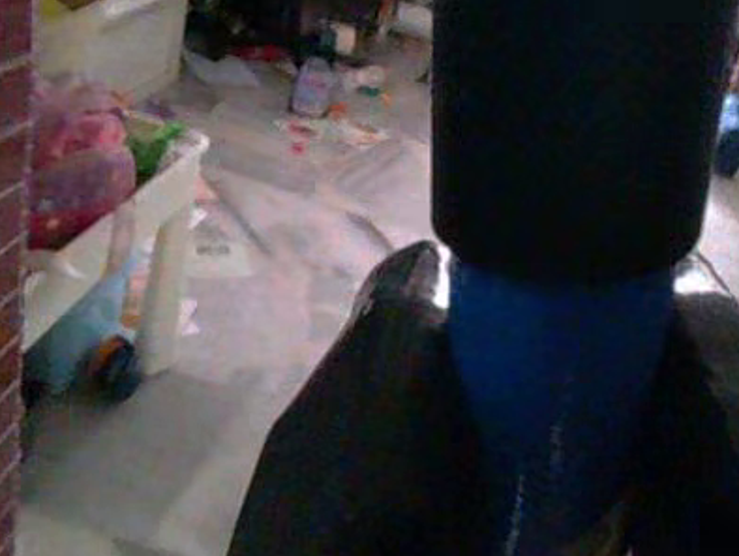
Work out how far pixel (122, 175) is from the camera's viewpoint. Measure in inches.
Maybe 34.1 in.
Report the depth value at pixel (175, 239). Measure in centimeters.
111.5 cm from the camera.
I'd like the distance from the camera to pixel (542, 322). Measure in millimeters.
Close to 62 mm.
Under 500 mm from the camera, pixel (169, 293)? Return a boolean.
false
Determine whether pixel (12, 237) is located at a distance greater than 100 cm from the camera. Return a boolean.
false
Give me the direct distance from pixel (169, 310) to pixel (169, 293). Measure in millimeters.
approx 31 mm
